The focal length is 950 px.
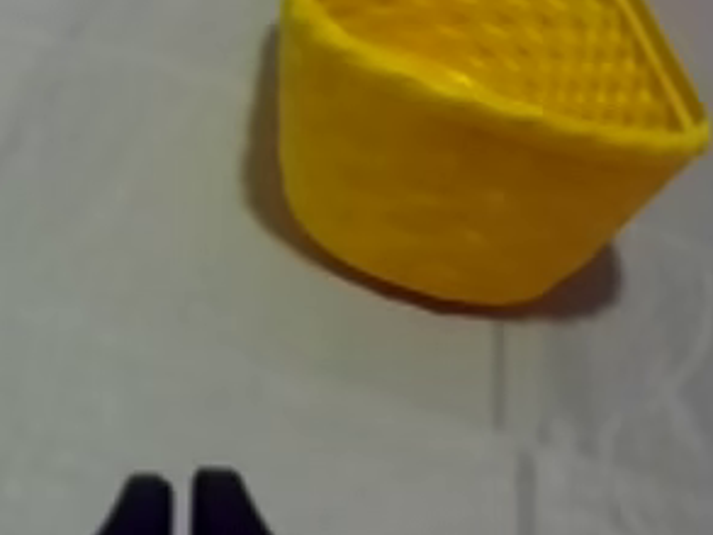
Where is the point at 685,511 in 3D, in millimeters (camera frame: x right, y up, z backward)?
(132, -94, -351)

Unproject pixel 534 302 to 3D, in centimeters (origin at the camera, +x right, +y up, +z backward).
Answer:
(7.7, -1.5, -40.8)

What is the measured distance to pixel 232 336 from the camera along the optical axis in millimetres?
341

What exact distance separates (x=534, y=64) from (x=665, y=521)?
254mm

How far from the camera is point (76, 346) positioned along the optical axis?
315mm

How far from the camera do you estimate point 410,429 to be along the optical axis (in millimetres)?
337

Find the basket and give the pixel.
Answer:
[485, 91]

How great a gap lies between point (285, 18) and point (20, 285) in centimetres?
13.5

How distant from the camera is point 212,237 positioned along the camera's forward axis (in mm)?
374

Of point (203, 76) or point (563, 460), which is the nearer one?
point (563, 460)

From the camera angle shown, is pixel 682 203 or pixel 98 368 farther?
pixel 682 203

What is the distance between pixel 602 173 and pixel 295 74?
11.5 centimetres

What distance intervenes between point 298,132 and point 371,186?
3.5cm

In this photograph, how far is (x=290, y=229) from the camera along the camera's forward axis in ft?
1.282

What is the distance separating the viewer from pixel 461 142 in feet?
1.046

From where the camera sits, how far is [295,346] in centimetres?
34.7

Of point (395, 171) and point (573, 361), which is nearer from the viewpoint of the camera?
point (395, 171)

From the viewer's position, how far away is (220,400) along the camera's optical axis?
0.319 metres
